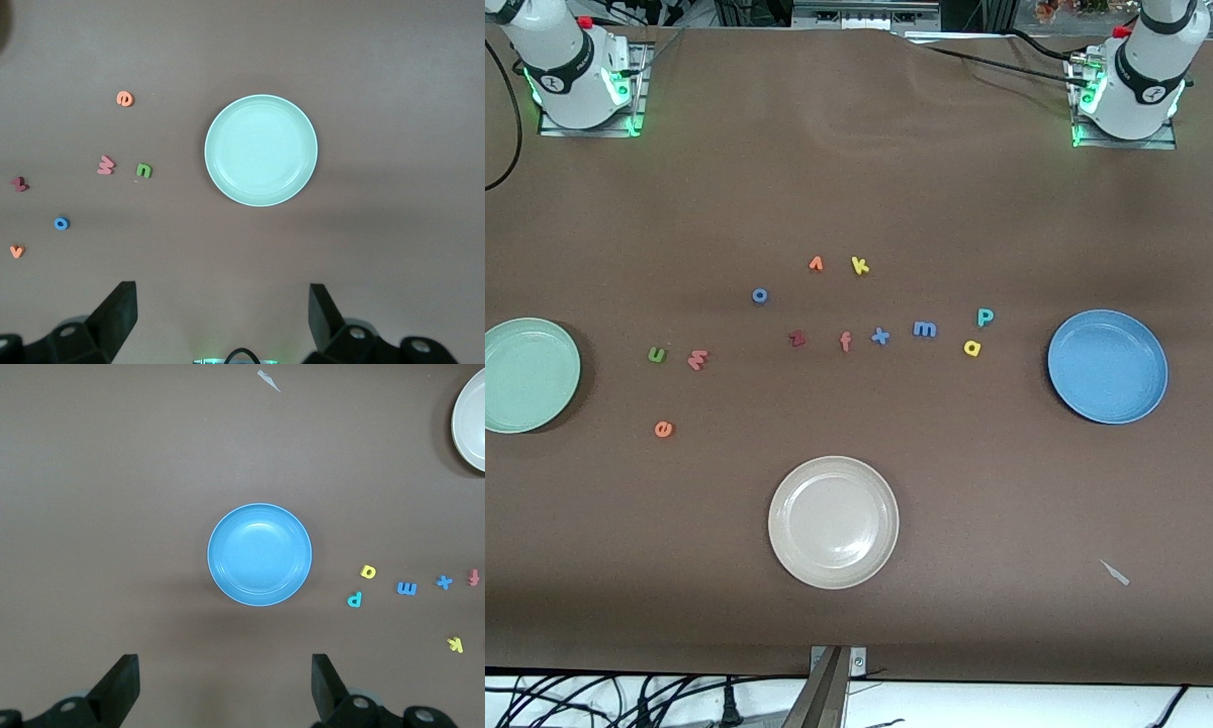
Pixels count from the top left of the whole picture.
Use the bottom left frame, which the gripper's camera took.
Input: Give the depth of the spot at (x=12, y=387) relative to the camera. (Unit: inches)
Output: 21.5 in
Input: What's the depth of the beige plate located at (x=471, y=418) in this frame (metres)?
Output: 0.534 m
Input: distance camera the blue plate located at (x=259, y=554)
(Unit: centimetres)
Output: 57.3 cm
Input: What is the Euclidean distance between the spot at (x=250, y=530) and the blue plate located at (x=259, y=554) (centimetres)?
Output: 5.0 cm
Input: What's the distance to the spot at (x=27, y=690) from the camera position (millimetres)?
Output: 623 mm
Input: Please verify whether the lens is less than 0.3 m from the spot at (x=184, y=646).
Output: nope
